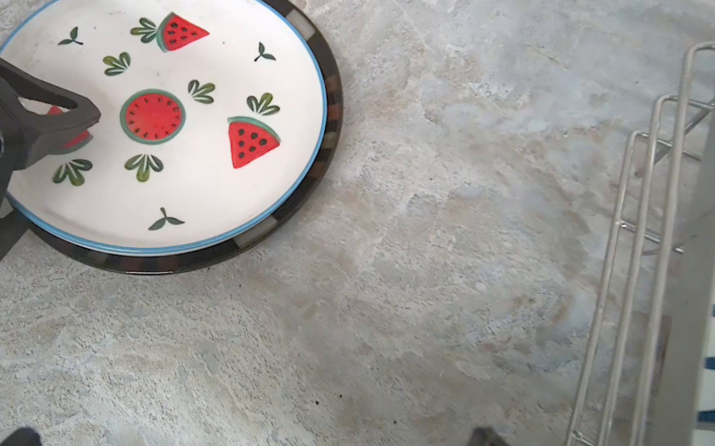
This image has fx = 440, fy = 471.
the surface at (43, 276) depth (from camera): 8.7in.
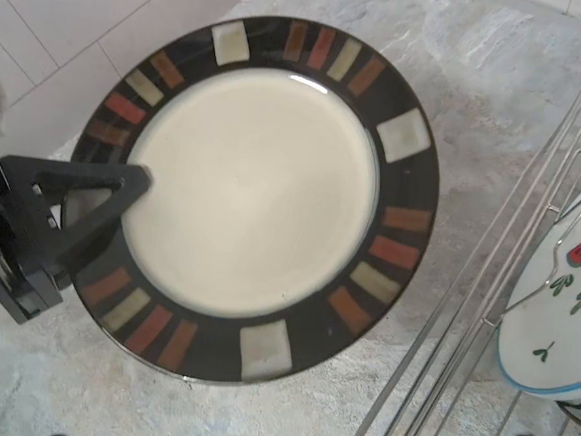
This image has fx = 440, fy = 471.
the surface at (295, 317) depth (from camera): 9.1in.
